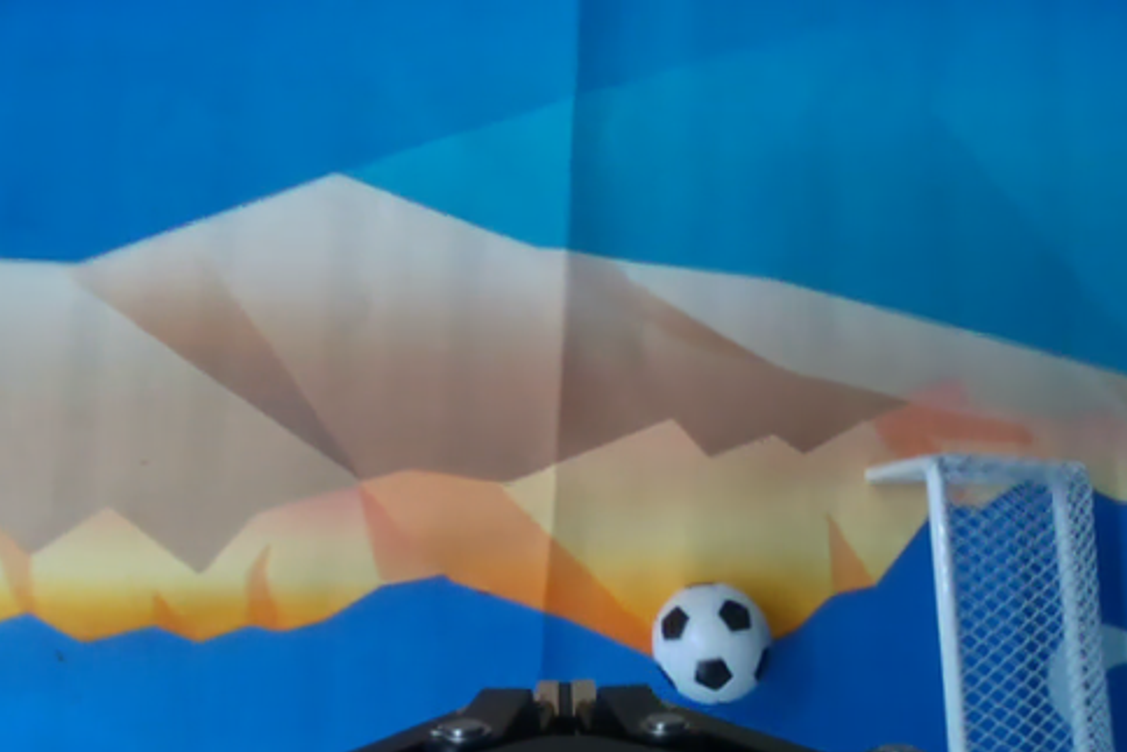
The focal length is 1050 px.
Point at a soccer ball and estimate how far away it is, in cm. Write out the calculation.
Pixel: (709, 636)
Edges: (653, 644), (769, 644)
Size in the image = 769 - 653 = 116 px
Actual size ≈ 3.2 cm
Distance from the camera = focal length * actual size / size in the image = 1050 * 3.2 / 116 = 29.0 cm
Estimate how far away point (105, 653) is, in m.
0.309
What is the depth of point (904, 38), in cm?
35.3
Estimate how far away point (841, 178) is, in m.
0.344
